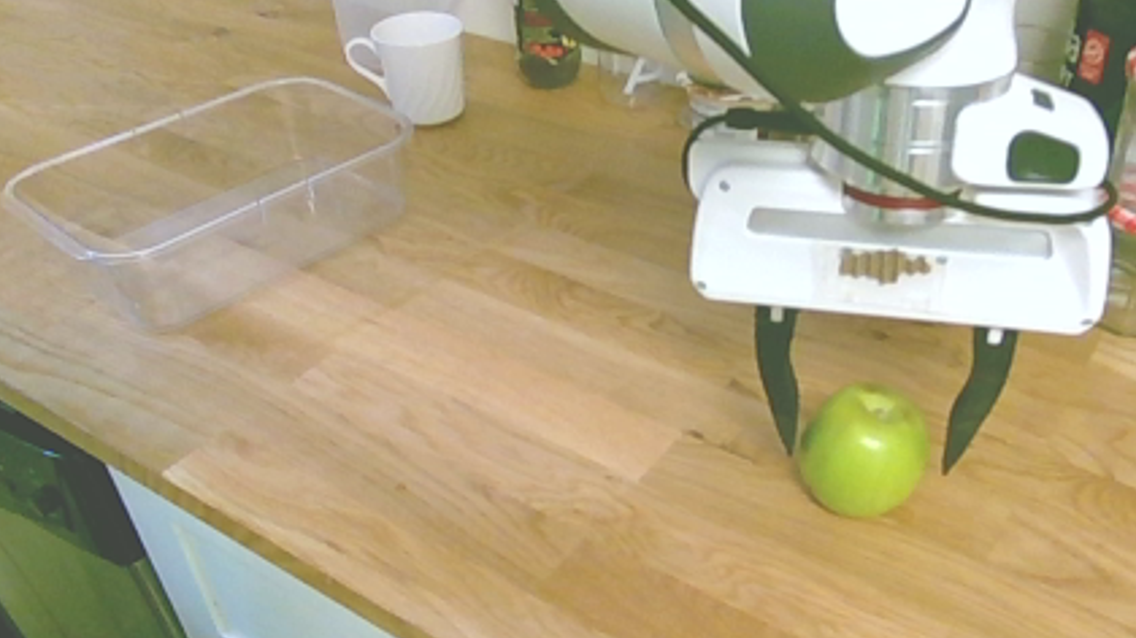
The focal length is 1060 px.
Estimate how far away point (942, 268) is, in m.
0.505
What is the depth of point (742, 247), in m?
0.524
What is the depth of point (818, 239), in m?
0.513
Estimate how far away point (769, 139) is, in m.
0.506
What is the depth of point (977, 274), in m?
0.503
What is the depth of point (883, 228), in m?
0.504
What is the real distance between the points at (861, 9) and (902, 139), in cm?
10.0
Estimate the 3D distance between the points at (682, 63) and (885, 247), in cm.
15.3
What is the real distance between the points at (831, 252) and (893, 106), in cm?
9.0
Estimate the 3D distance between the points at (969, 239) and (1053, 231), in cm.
3.7
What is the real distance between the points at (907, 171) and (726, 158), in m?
0.092
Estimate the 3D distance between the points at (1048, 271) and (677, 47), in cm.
21.3
